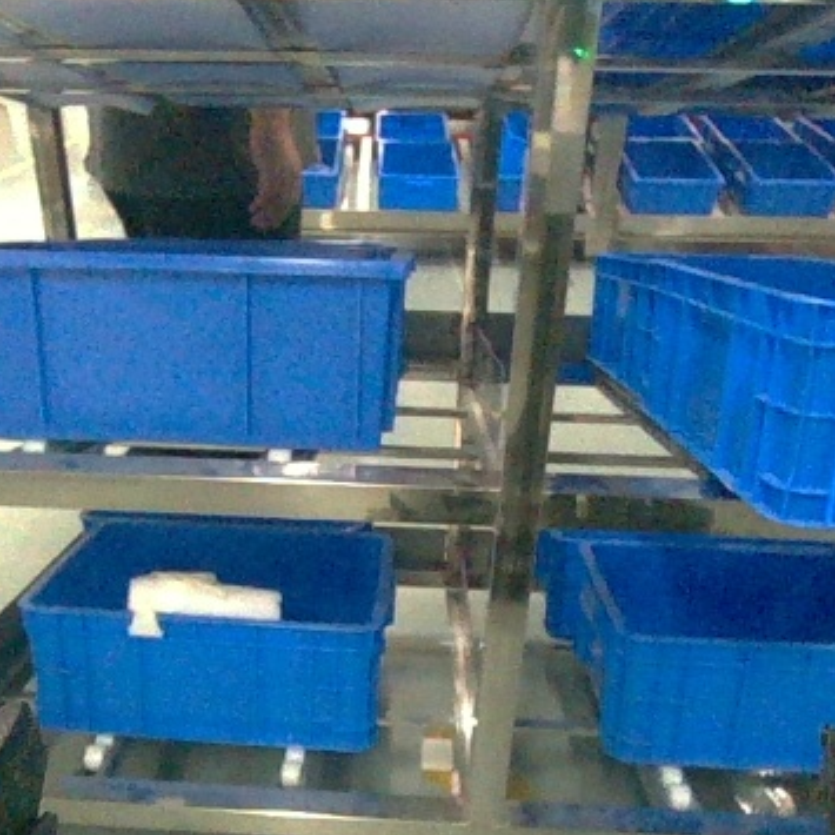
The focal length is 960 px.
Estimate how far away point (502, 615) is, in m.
0.900
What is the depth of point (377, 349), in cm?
85.2
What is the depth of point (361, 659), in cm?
108.5
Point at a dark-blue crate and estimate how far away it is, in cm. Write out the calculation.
Position in the image: (290, 683)
Edges: (23, 616), (382, 641)
Span in the image = sqrt((382 - 23)^2 + (641 - 616)^2) = 360 px
Real span ≈ 41.3 cm
Distance = focal length * real span / span in the image = 960 * 41.3 / 360 = 110.1 cm
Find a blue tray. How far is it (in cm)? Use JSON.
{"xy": [725, 652], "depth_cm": 106.6}
